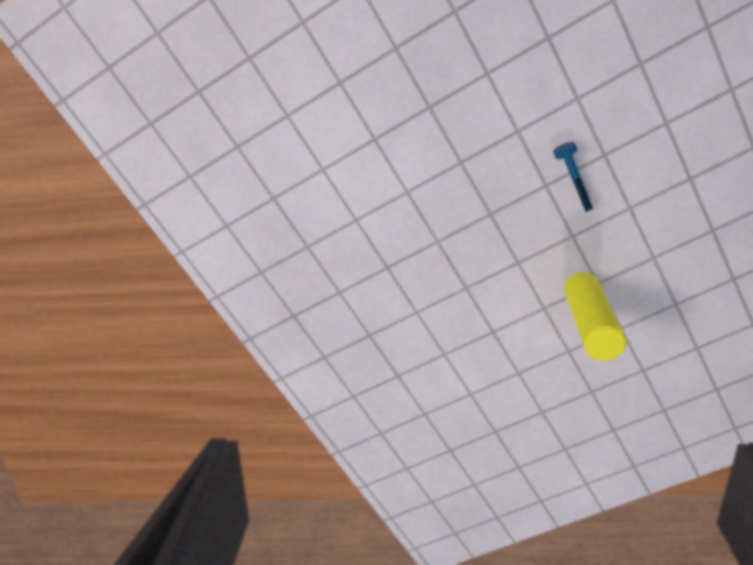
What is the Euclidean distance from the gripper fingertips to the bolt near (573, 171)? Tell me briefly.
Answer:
About 0.234 m straight-line.
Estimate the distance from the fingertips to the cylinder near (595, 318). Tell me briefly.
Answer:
Estimated at 0.206 m.
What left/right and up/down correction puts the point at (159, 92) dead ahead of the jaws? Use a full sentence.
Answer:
Move the gripper 0.150 m to the left and 0.027 m up.
